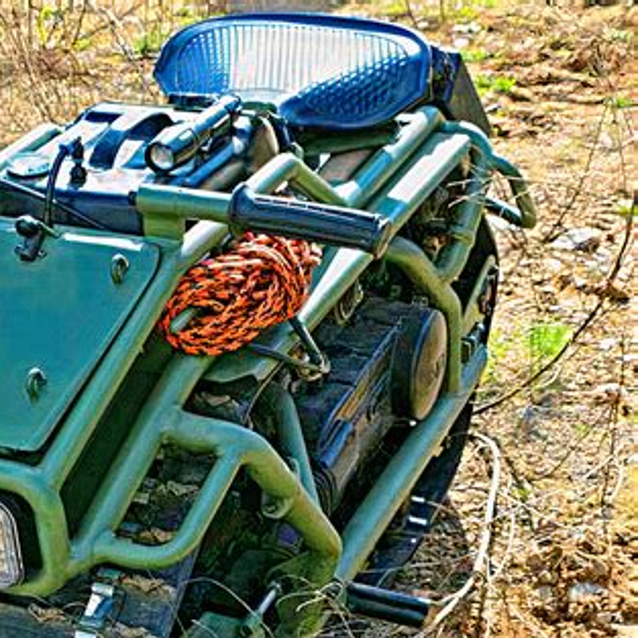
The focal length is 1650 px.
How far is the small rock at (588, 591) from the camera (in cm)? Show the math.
Endpoints: (567, 591), (605, 591)
True span ~ 12.5 cm
Span in the image = 605 - 567 = 38 px
Depth = focal length * true span / span in the image = 1650 * 12.5 / 38 = 542.8 cm
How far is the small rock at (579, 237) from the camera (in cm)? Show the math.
Endpoints: (549, 243), (600, 243)
True span ~ 23.4 cm
Span in the image = 600 - 549 = 51 px
Depth = focal length * true span / span in the image = 1650 * 23.4 / 51 = 757.1 cm
